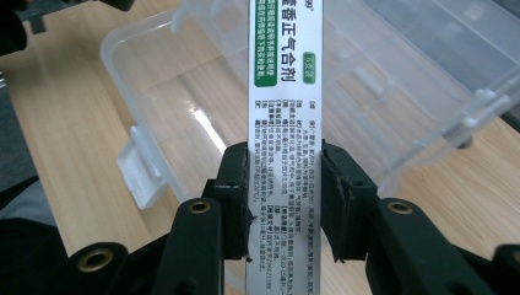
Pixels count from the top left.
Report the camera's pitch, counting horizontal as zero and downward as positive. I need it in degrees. 63
